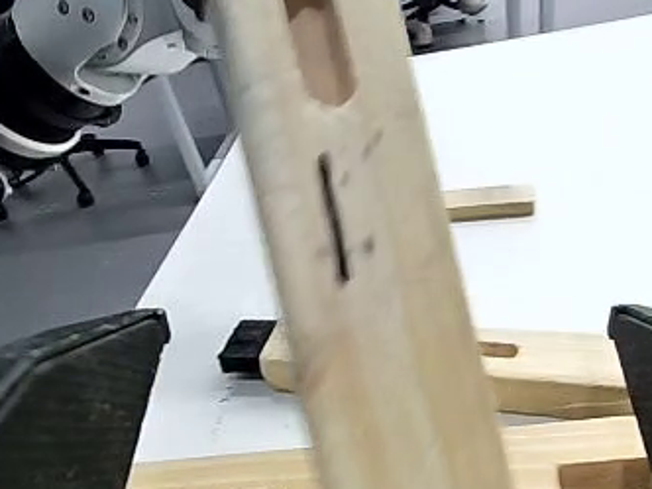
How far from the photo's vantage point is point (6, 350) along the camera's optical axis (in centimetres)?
7.5

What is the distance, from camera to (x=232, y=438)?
0.285m

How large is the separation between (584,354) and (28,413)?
222 millimetres

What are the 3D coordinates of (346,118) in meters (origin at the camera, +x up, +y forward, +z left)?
(0.020, 0.095, -0.003)

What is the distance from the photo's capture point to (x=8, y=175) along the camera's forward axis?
1.122 feet

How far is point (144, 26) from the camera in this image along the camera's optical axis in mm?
265

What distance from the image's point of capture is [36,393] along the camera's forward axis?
0.069 meters

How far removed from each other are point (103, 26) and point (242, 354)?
6.39 inches

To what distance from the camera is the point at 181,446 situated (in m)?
0.289

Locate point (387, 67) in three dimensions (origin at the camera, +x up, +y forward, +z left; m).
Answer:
(0.029, 0.101, -0.010)

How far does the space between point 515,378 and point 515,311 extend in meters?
0.078

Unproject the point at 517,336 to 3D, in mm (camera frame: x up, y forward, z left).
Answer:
(-42, 261, -87)

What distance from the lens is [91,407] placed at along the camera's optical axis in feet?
0.260

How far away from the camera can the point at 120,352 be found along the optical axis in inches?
3.47

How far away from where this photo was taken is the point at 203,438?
0.953 ft

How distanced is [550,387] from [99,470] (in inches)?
7.64

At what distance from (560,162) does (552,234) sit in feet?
0.327
